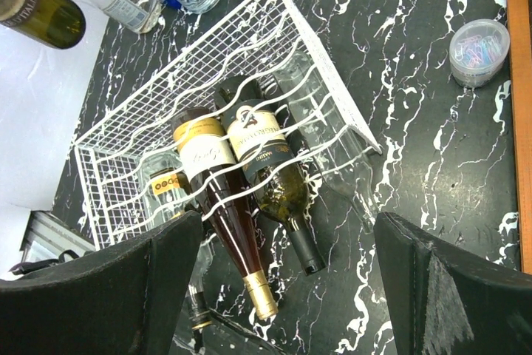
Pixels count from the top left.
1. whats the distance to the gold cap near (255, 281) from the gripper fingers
32cm
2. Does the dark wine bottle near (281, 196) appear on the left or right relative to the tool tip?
left
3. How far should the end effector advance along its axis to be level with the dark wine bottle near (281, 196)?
17cm
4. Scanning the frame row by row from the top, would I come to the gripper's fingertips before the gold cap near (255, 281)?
yes
